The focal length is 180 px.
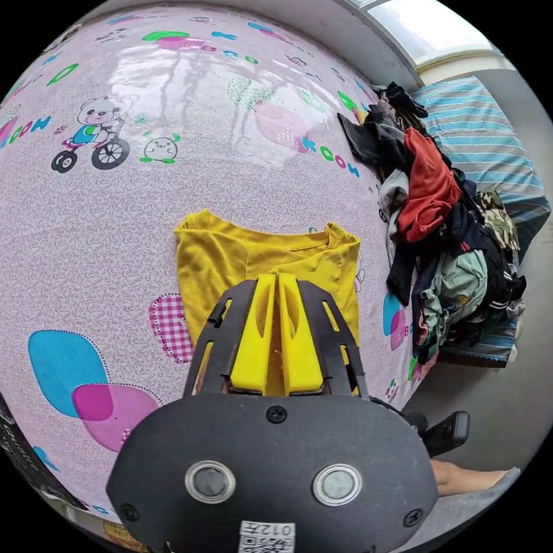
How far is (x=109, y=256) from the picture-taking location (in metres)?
0.138

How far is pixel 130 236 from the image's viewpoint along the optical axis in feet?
0.493

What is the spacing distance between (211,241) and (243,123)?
8.29 inches

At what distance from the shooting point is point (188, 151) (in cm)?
18.0

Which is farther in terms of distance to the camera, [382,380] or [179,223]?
[382,380]

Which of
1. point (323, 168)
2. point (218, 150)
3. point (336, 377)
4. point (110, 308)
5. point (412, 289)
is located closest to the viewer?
point (336, 377)

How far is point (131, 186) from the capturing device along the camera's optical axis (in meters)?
0.146

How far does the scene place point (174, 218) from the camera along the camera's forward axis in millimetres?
177

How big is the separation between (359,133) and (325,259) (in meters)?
0.457

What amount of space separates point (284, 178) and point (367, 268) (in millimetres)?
251

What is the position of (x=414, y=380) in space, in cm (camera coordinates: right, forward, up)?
(62.8, 58.9, -46.7)

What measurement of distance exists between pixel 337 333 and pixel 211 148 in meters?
0.259

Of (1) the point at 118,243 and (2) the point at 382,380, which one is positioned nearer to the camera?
(1) the point at 118,243

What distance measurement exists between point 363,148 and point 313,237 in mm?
366

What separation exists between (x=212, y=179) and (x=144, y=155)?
0.307 feet

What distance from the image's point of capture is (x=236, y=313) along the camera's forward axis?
0.090 metres

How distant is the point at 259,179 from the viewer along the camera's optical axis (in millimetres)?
236

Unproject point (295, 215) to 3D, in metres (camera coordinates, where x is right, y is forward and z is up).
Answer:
(0.030, 0.266, 0.093)

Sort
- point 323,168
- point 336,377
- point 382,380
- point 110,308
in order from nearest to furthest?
1. point 336,377
2. point 110,308
3. point 323,168
4. point 382,380

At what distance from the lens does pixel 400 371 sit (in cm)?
48.6

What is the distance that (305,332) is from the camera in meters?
0.082

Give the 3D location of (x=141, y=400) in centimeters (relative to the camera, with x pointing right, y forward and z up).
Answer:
(-15.4, 14.0, -14.2)

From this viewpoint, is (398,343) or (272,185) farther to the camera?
(398,343)
